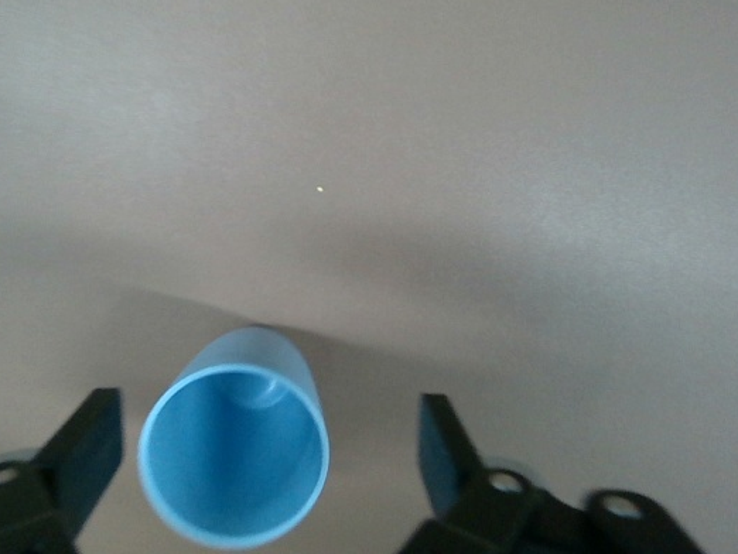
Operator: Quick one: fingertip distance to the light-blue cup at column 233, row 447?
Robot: roughly 0.146 meters
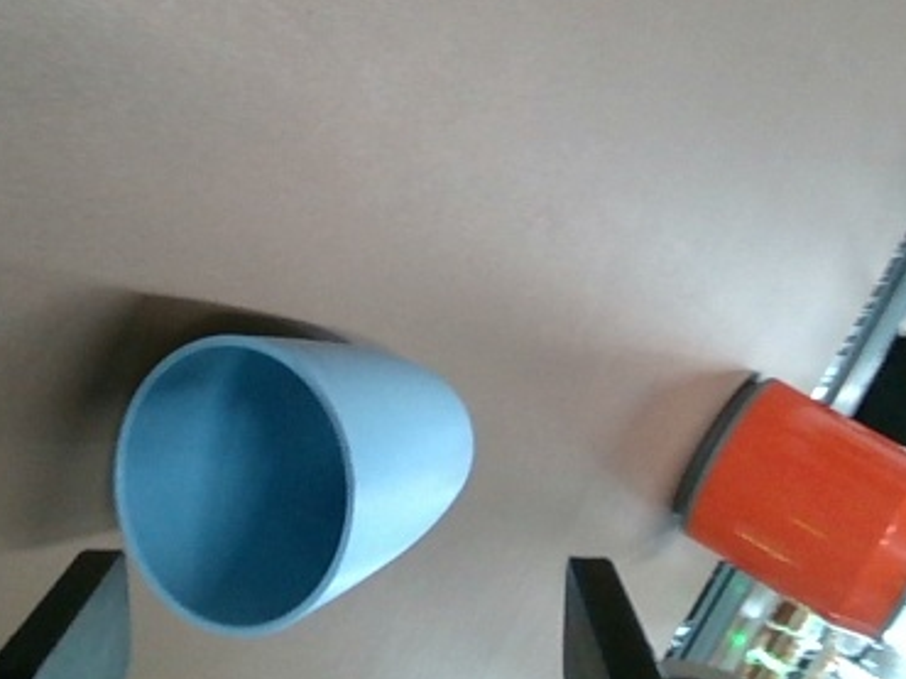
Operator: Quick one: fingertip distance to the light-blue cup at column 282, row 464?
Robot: roughly 0.136 meters
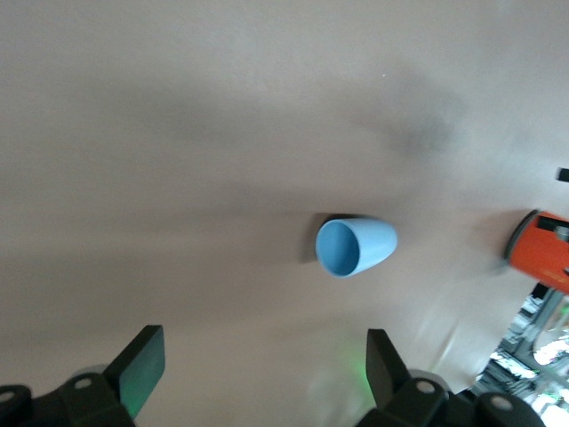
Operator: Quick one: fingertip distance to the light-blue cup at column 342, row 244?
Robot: roughly 0.342 meters
